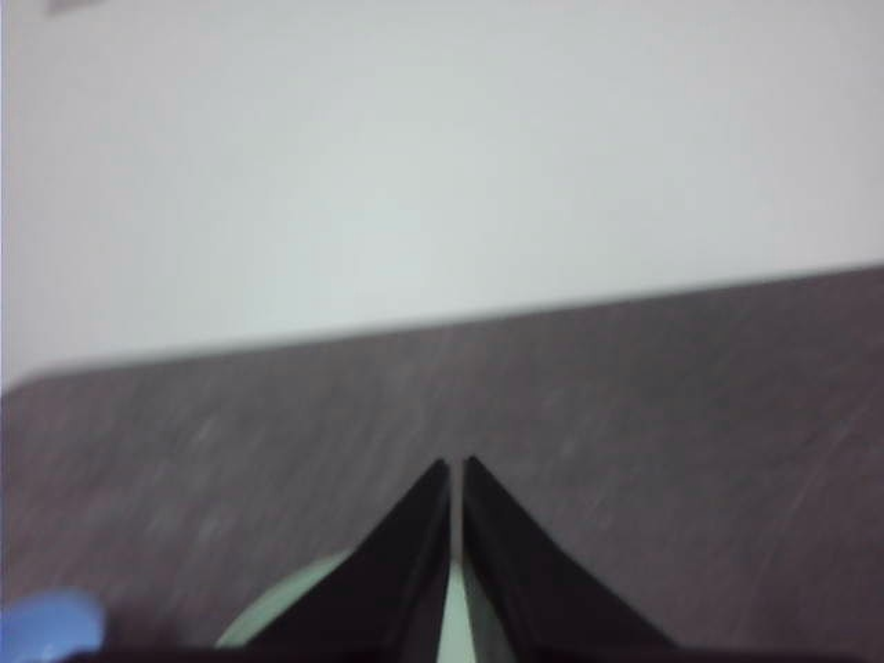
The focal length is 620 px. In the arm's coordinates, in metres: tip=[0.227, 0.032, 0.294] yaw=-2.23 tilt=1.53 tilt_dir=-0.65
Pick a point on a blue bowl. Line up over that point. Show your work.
Blue bowl: pixel (57, 625)
Spot straight below the gripper: below the picture
Error right in the picture ≈ -0.332 m
Error up in the picture ≈ 0.206 m
Picture right, in the arm's axes = (cos(yaw), sin(yaw)) = (cos(-2.23), sin(-2.23)) = (-0.612, -0.790)
Picture up, in the arm's axes = (-sin(yaw), cos(yaw)) = (0.790, -0.612)
Move = error right × picture right + error up × picture up = -0.332 × (-0.612, -0.790) + 0.206 × (0.790, -0.612) = (0.366, 0.136) m
Goal = tip + move = (0.227, 0.032) + (0.366, 0.136) = (0.593, 0.168) m
Distance to move = √(0.366² + 0.136²) = 0.390 m
Already lined up (within 0.02 m)? 0.390 ≥ 0.02, so no
